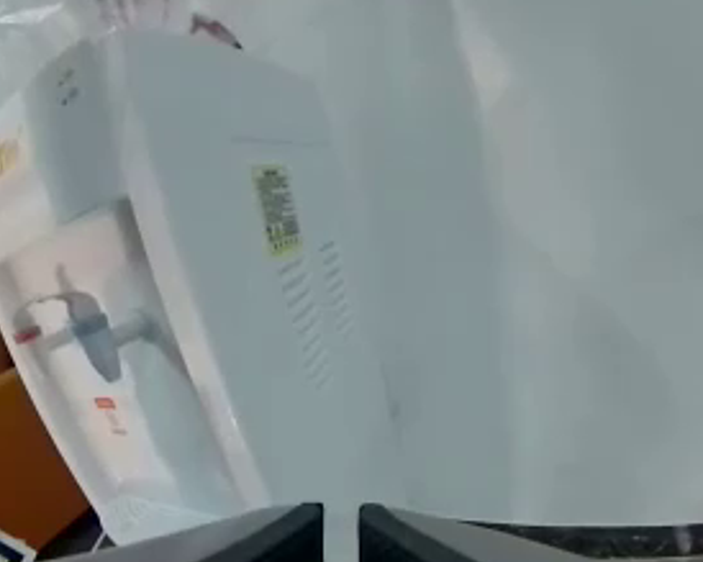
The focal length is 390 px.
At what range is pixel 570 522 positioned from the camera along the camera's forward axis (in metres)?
0.538

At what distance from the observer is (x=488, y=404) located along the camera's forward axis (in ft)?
1.737

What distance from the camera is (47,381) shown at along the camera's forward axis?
0.322 metres

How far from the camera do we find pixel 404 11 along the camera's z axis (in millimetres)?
435

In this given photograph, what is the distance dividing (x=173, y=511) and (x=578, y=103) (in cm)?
64.7

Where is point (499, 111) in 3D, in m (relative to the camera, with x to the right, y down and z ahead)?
(0.175, -0.204, 0.434)

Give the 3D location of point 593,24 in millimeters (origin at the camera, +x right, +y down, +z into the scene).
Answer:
(274, -299, 364)

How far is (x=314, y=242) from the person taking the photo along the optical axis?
38.0 centimetres

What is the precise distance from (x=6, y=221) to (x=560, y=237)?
22.36 inches

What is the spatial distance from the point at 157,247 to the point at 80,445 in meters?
0.304

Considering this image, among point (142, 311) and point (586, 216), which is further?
point (586, 216)

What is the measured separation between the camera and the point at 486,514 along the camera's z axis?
1.917ft

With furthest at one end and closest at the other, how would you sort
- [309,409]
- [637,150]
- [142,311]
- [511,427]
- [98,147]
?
[511,427] → [637,150] → [309,409] → [142,311] → [98,147]

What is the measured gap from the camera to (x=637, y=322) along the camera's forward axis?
43.6 cm

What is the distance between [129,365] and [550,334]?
49.1 cm

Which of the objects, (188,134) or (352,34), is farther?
(352,34)

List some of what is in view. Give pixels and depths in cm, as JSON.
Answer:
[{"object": "dispenser", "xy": [188, 316], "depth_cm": 21.9}]

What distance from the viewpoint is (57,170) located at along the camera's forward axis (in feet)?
0.707
